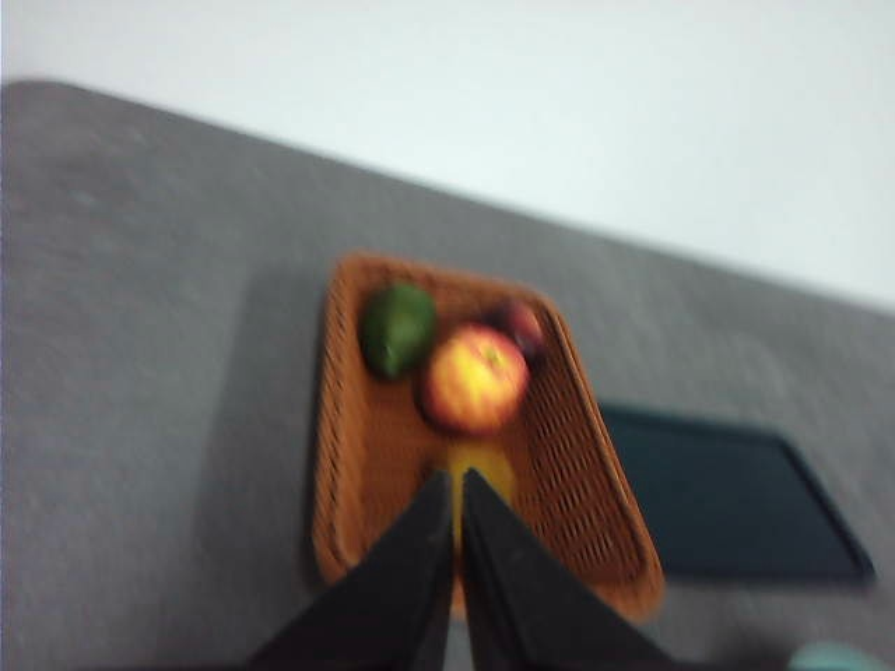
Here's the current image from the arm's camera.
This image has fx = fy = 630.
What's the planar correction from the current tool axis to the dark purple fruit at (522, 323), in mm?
47 mm right / 87 mm down
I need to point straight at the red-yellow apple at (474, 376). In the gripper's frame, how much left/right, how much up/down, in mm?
10 mm right / 99 mm down
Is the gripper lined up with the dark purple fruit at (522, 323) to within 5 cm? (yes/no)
no
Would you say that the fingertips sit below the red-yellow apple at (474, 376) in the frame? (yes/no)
yes
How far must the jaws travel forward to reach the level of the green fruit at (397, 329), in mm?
about 315 mm
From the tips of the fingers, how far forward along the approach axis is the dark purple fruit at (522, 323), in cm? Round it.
about 34 cm
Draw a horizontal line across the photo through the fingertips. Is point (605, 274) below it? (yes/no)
no
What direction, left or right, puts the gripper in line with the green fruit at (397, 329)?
left
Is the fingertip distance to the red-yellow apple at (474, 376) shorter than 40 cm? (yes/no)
yes
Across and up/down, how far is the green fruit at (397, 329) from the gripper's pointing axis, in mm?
44 mm left / 80 mm down
